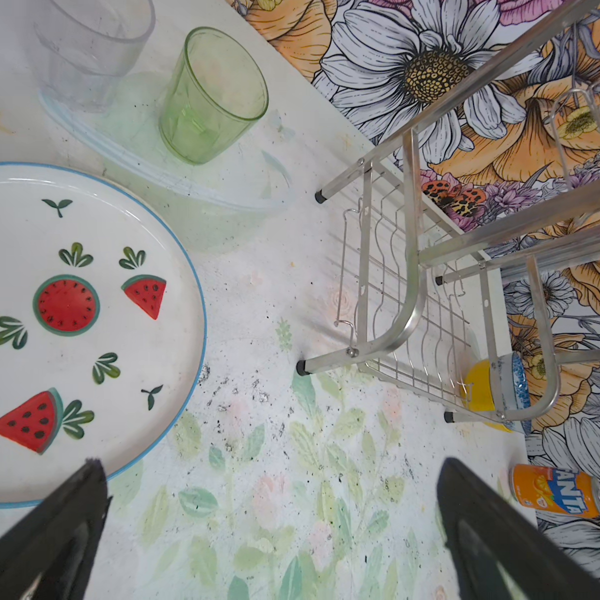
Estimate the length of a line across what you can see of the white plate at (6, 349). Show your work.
Actual span ≈ 19.8 cm
Endpoints: (6, 163), (6, 505)
Apparent span = 505 - 163 = 342 px
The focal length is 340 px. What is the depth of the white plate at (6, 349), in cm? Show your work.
Depth = focal length * actual span / apparent span = 340 * 19.8 / 342 = 19.7 cm
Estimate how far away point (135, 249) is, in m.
0.279
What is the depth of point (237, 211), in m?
0.378
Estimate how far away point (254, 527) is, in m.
0.299
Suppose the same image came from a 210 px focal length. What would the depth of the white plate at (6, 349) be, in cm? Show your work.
Depth = focal length * actual span / apparent span = 210 * 19.8 / 342 = 12.2 cm
